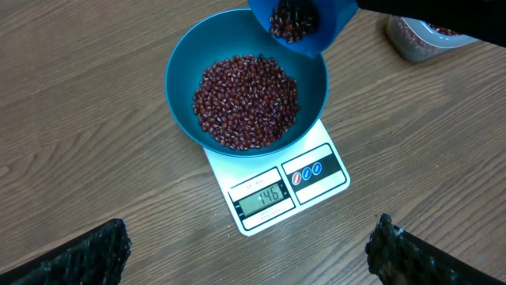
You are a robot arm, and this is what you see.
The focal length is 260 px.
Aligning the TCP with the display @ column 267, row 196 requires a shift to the right.
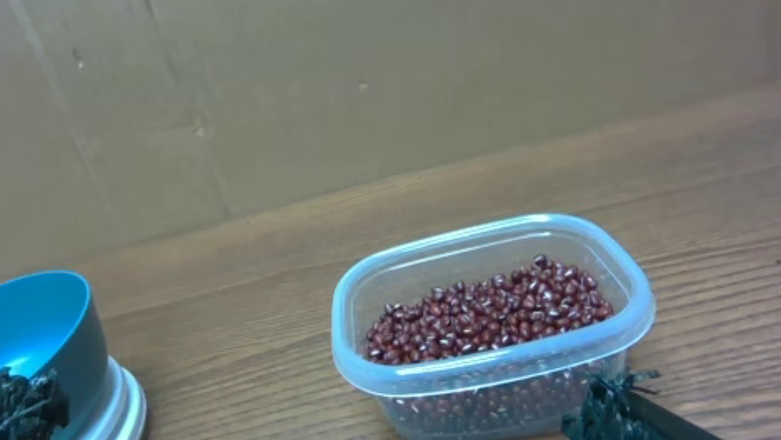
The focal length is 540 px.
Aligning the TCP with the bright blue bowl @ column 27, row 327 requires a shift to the left.
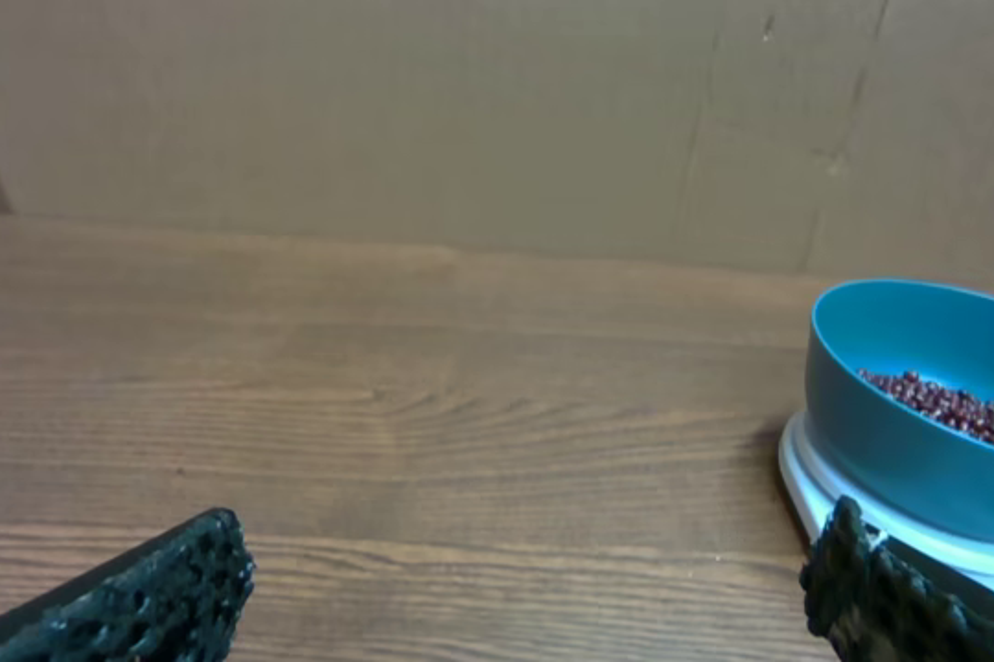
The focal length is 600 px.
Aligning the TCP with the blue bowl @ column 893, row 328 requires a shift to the right.
